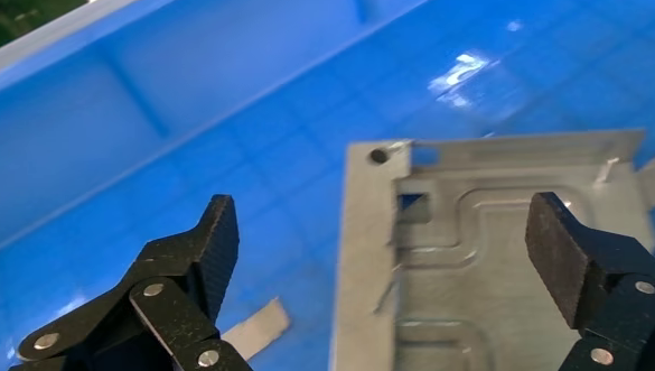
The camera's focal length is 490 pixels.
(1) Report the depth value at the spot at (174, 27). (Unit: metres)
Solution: 0.298 metres
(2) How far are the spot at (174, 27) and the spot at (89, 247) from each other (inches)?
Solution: 6.0 inches
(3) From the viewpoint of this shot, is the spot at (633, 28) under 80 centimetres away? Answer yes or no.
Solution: Yes
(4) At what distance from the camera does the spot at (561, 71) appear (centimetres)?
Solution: 31.4 centimetres
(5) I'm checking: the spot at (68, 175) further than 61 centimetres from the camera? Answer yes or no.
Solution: No
